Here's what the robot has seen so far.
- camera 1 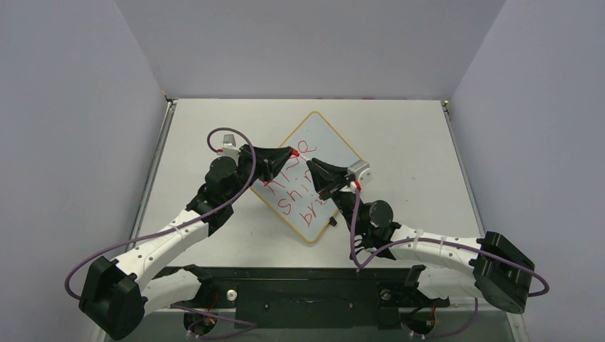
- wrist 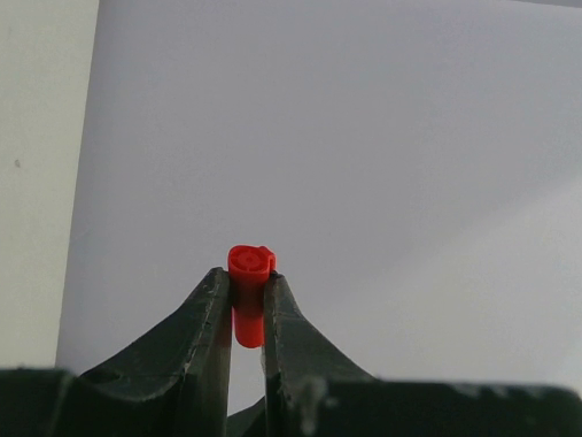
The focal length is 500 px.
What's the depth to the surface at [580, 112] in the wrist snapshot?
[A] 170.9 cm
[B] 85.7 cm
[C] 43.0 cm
B
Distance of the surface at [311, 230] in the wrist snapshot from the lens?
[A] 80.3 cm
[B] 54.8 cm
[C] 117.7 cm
A
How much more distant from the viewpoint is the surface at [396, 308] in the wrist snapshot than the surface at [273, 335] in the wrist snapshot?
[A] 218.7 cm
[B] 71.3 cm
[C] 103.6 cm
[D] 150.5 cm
B
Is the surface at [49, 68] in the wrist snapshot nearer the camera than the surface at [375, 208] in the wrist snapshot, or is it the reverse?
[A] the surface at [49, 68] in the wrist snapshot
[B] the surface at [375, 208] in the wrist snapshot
A
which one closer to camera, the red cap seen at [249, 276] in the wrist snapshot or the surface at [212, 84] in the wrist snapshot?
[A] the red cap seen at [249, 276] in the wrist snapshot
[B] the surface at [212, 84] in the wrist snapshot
A
